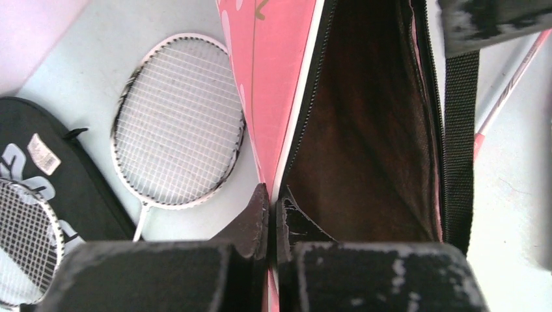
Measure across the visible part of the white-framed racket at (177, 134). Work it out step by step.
Physical span ≈ 23.0 cm
Opposite edges: (154, 47), (196, 204)
Span in the image = √((196 − 154)² + (204 − 47)²) = 163 px
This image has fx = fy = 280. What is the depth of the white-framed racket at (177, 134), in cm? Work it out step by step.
Depth = focal length × physical span / span in the image = 280 × 23.0 / 163 = 39.5 cm
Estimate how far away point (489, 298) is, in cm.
29.8
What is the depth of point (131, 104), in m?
0.406
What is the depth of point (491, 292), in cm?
29.8
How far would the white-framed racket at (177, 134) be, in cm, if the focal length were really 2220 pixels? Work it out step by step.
Depth = focal length × physical span / span in the image = 2220 × 23.0 / 163 = 313.3 cm
